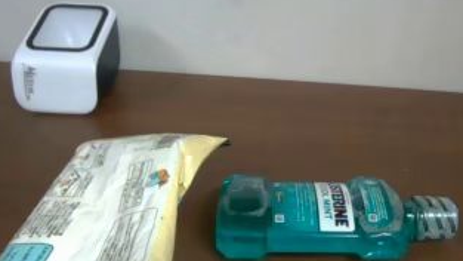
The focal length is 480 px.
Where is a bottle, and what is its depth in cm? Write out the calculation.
Location: (348, 218)
Edge pixels: (216, 217), (457, 217)
Apparent size = 457 - 216 = 241 px
Actual size: about 17.5 cm
Depth = focal length * actual size / apparent size = 480 * 17.5 / 241 = 34.9 cm
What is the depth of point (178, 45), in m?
0.620
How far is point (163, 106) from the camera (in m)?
0.549
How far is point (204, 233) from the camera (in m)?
0.365
